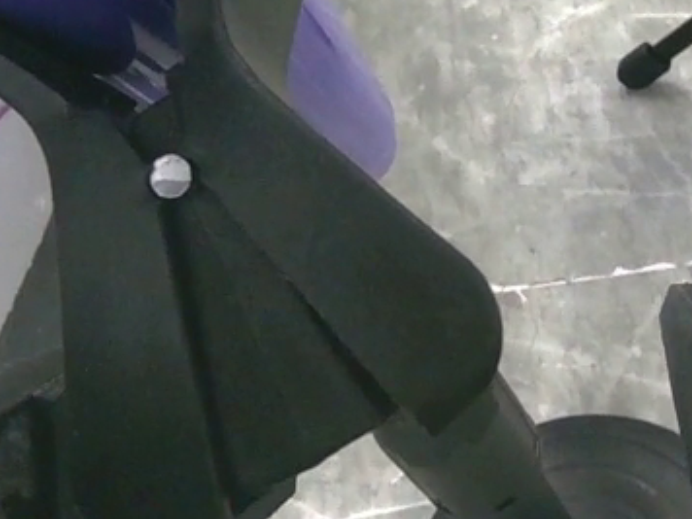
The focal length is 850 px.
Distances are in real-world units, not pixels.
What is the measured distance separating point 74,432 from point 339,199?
0.03 meters

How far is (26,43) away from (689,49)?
32.4 centimetres

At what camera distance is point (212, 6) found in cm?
8.3

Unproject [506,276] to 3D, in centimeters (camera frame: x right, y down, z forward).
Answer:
(6.3, 0.7, 32.3)

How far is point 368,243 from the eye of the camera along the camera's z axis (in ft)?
0.26

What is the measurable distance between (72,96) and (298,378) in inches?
1.42

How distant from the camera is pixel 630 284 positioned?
297mm

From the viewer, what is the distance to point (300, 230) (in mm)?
80

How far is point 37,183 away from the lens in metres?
0.49

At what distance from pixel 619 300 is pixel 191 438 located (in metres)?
0.24

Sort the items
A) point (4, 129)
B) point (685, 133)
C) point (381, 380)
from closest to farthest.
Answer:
point (381, 380) → point (685, 133) → point (4, 129)

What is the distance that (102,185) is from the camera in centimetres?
8.6

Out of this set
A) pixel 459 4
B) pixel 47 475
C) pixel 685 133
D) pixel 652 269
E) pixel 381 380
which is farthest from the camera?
pixel 459 4

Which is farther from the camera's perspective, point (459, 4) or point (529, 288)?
point (459, 4)

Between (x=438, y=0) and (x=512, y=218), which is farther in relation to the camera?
(x=438, y=0)

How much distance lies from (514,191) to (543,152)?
0.02m

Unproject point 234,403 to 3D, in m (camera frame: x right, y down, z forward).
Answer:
(-0.010, 0.013, 0.083)

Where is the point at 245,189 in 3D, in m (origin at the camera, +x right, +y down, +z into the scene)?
(-0.009, -0.007, 0.081)

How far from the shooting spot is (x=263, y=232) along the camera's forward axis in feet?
0.26

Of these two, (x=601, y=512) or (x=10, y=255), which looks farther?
(x=10, y=255)

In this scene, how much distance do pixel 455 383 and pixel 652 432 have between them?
20.2 centimetres

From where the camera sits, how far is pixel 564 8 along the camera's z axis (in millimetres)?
397

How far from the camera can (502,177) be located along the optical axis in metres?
0.35
